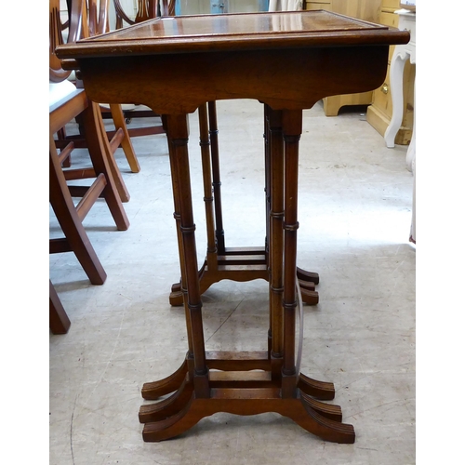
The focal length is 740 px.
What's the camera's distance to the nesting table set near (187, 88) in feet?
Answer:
3.2
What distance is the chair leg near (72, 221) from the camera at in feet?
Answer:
5.1
